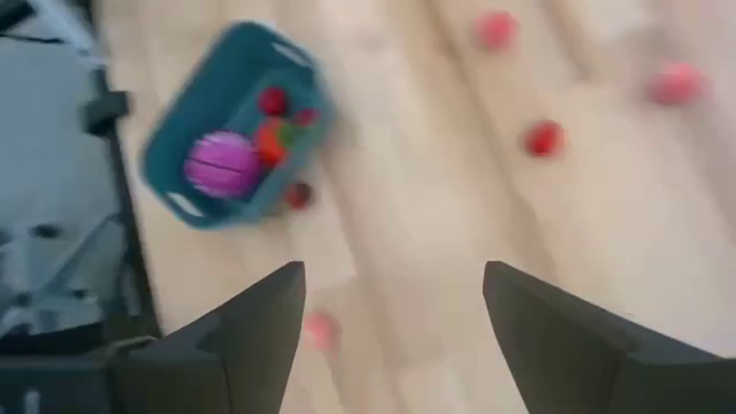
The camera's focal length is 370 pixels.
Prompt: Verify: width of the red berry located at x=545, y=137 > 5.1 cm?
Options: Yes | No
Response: No

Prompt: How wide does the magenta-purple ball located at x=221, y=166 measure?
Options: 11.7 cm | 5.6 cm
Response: 5.6 cm

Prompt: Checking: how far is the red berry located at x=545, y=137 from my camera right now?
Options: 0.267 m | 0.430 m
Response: 0.267 m

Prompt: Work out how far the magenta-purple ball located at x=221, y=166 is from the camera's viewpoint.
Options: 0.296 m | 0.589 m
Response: 0.296 m

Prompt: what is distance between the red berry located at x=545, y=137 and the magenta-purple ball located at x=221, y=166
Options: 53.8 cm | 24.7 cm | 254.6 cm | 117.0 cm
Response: 24.7 cm

